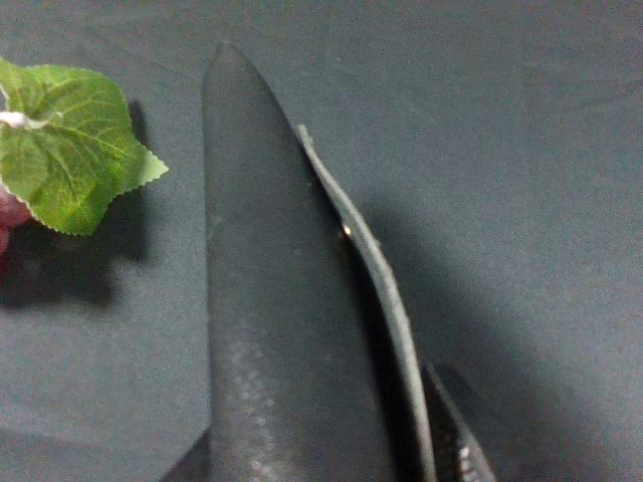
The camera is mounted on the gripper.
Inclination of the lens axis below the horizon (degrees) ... 74 deg
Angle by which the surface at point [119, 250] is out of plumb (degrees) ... 90 deg
